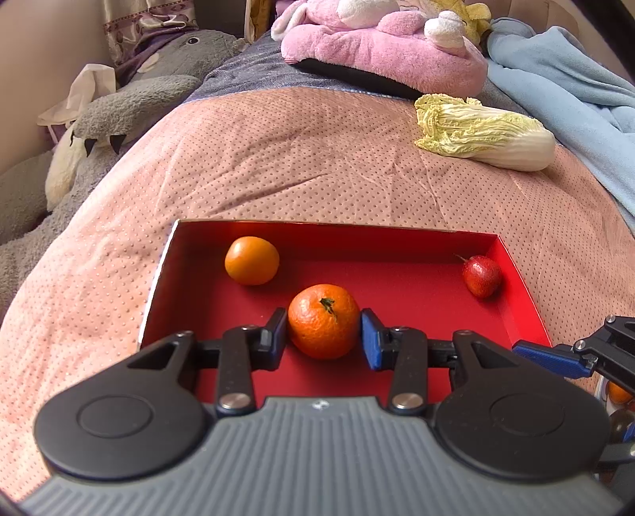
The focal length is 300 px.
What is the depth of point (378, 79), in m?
0.39
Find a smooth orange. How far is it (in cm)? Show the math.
Location: (253, 259)
Edge pixels: (225, 256), (279, 267)
Size in pixels = sqrt((279 - 225)^2 + (267 - 256)^2) = 55 px
True size: about 3.3 cm
Depth = focal length * true size / size in pixels = 300 * 3.3 / 55 = 18.0 cm
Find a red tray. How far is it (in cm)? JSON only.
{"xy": [520, 278], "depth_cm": 17.9}
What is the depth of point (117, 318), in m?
0.15
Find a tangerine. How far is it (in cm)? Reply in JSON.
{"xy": [323, 321], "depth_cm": 13.3}
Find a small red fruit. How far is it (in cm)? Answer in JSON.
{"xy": [481, 275], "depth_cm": 19.0}
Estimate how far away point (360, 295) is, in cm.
19.0
